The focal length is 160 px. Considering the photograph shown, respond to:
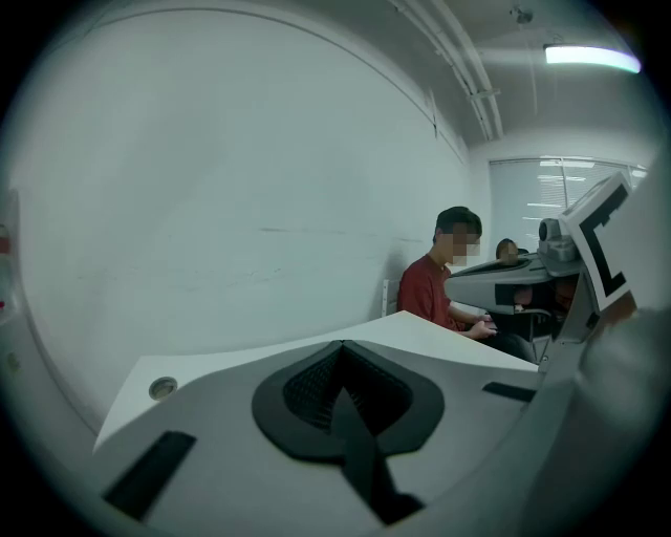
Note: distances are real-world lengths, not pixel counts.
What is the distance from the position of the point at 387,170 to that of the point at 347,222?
1.244 feet

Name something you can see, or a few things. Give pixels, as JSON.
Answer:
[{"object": "ceiling strip light", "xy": [589, 58]}]

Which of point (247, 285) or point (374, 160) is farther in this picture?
point (374, 160)

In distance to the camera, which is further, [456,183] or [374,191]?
[456,183]

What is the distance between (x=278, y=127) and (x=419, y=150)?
923 millimetres

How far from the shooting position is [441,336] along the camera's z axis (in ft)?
1.45

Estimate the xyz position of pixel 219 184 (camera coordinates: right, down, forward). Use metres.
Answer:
(-0.325, -0.228, 0.348)

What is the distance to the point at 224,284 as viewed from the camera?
0.40 metres

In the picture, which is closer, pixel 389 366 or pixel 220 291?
pixel 389 366

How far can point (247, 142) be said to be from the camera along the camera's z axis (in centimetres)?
36.1

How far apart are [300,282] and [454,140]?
2153 mm

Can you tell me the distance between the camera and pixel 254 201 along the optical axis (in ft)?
1.36

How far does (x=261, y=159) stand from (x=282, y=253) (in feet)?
0.98

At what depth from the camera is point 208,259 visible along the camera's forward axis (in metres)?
0.37

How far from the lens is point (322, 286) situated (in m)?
0.59

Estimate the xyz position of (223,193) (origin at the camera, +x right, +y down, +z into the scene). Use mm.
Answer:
(-315, -203, 360)

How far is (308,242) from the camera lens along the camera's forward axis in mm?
540

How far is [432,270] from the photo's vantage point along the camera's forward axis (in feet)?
2.21
